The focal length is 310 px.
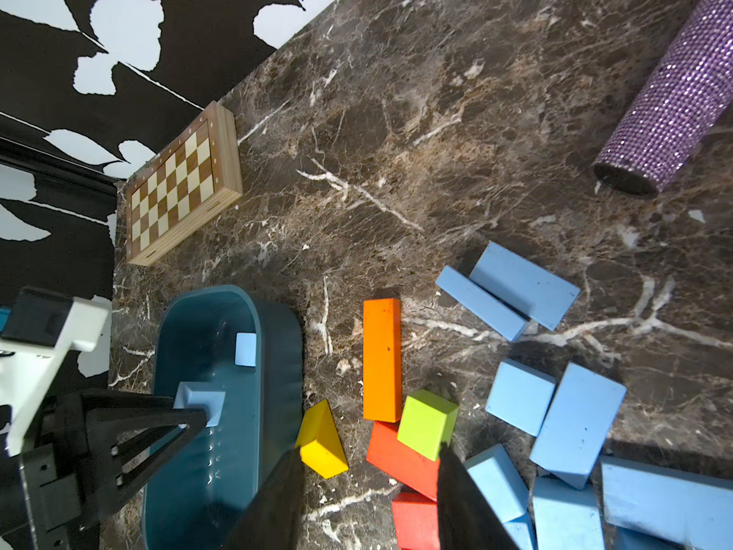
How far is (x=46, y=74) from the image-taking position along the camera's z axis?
0.420m

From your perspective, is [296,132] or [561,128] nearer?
[561,128]

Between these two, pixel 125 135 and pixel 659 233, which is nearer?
pixel 659 233

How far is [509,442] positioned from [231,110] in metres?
0.484

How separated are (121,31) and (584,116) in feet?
1.687

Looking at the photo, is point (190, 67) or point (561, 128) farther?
point (190, 67)

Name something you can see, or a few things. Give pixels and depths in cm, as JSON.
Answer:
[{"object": "chessboard", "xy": [183, 185], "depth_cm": 41.4}]

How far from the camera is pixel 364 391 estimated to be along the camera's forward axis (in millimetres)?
248

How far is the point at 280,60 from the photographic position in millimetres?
391

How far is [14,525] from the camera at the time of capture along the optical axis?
0.178m

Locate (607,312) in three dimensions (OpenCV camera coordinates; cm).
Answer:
(14.7, 2.2, 18.7)

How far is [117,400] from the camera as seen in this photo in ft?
0.806

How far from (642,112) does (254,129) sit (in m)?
0.384

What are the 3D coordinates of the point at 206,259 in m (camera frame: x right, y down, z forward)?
(-0.215, -0.018, 0.414)

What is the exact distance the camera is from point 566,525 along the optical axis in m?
0.159

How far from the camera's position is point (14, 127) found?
48.9cm

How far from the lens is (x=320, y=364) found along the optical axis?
29.3cm

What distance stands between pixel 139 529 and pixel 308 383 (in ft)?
1.170
